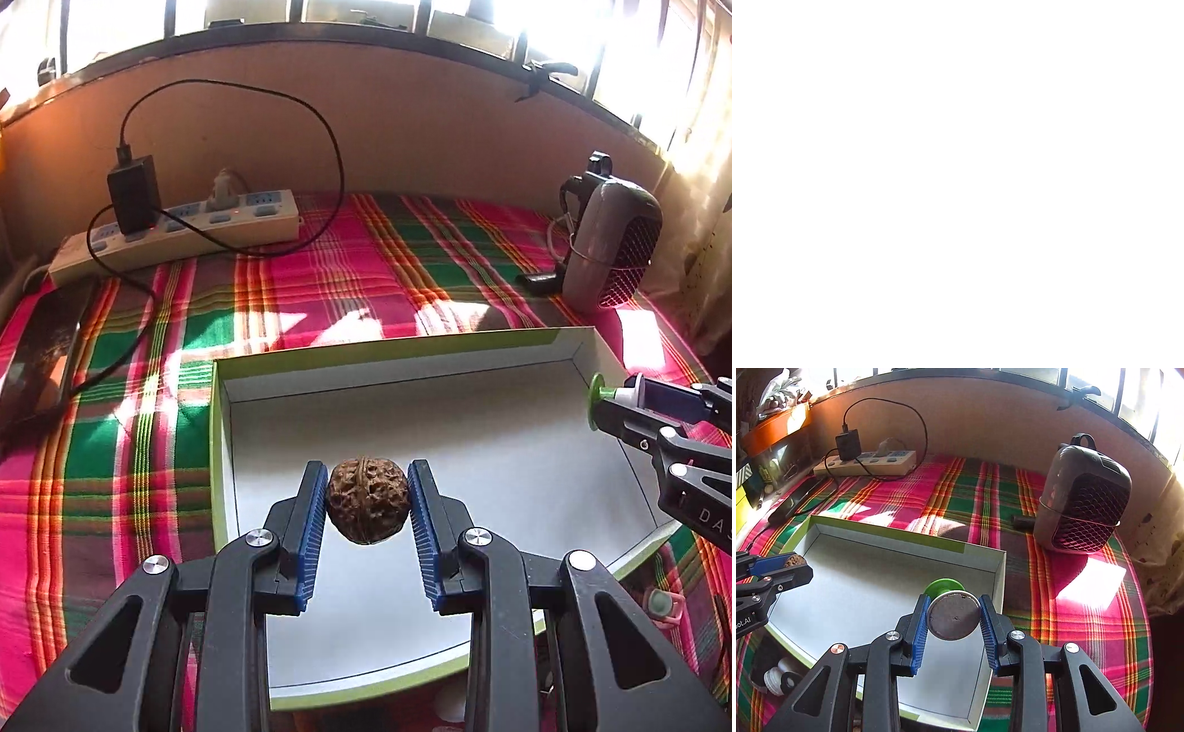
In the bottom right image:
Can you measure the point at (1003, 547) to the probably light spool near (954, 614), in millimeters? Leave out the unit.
133
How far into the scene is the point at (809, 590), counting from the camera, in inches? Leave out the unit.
6.0
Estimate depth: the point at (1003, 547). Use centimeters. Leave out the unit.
21.7
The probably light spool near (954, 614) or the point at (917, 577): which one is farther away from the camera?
point at (917, 577)
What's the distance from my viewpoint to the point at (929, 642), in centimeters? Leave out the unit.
13.9
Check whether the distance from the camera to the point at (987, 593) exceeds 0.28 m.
No
